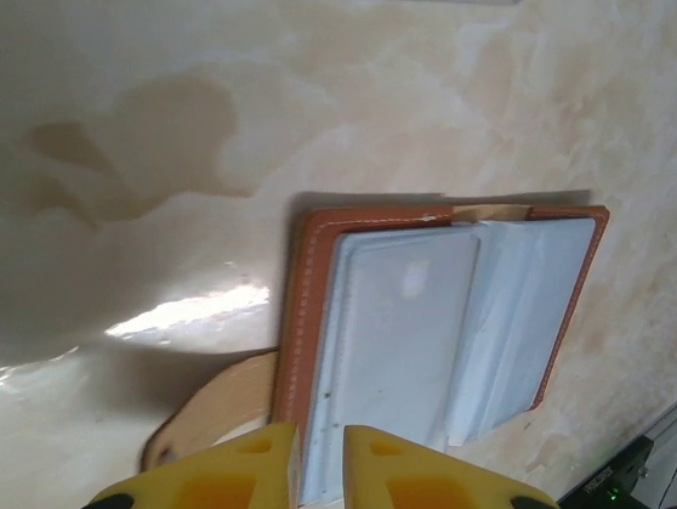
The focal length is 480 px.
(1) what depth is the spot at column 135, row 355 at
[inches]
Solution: Around 4 in.
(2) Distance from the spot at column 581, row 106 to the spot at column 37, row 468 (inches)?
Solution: Around 8 in.
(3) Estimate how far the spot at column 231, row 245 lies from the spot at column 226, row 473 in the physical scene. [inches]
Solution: Around 2 in.
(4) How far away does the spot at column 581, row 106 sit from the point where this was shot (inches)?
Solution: Around 7 in.
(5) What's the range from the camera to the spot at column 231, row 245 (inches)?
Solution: Around 4 in.
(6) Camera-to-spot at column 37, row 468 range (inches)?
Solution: Around 4 in.
